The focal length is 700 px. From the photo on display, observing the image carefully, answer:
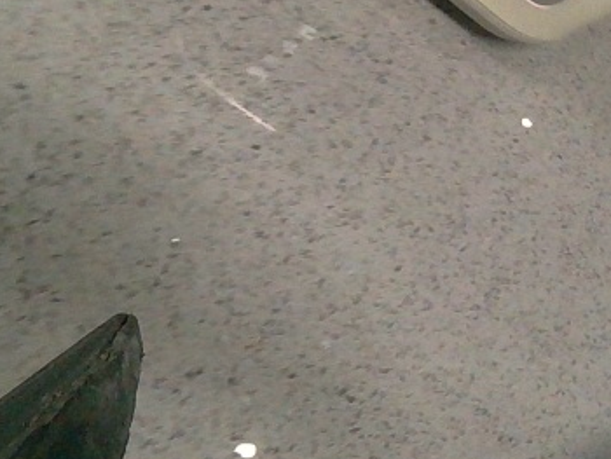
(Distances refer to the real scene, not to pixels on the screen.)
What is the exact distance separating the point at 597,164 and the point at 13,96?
27.6 cm

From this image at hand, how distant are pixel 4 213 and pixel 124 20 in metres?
0.078

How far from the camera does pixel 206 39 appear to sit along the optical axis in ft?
0.835

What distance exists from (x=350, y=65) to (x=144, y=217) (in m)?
0.109

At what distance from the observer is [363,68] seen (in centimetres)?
28.7

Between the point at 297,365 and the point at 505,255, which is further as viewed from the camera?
the point at 505,255

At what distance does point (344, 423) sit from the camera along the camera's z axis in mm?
251

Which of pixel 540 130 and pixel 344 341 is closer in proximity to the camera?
pixel 344 341

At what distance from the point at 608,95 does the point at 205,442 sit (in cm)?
28.2

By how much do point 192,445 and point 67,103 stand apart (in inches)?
4.53

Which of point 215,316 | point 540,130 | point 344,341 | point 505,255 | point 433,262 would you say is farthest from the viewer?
point 540,130

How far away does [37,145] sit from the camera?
0.219 m

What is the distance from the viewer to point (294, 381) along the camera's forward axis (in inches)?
9.62

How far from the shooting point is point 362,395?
257 millimetres

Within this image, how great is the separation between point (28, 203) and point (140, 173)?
3.6 cm

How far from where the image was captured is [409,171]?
11.34 inches

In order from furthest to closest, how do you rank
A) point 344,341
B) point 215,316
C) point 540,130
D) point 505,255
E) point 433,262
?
1. point 540,130
2. point 505,255
3. point 433,262
4. point 344,341
5. point 215,316

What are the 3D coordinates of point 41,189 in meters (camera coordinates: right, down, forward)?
(-0.080, -0.012, 0.217)

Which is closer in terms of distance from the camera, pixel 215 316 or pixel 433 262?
pixel 215 316

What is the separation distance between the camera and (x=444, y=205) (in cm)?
29.4

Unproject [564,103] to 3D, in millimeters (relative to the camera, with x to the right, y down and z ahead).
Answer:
(133, -65, 348)

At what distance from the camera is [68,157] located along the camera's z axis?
22.2cm

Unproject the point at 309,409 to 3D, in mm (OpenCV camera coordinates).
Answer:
(2, 63, 245)
